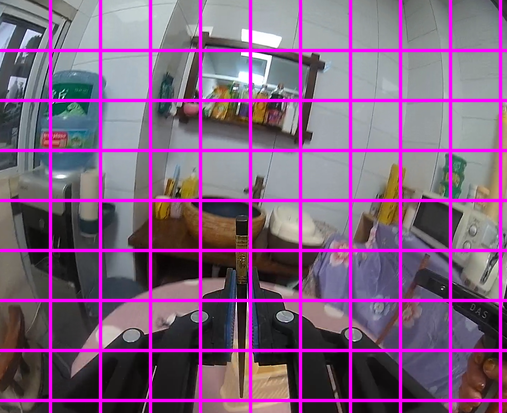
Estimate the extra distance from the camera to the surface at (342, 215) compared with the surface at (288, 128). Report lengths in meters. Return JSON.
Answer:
{"result_m": 0.241}
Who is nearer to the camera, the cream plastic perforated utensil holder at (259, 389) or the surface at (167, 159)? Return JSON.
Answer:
{"result": "cream plastic perforated utensil holder at (259, 389)"}
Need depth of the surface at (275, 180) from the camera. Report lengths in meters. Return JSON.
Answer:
{"result_m": 1.269}
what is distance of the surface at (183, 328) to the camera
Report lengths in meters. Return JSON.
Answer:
{"result_m": 0.066}
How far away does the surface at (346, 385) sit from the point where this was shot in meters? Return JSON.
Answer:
{"result_m": 0.047}
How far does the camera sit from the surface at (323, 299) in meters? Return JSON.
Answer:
{"result_m": 0.848}
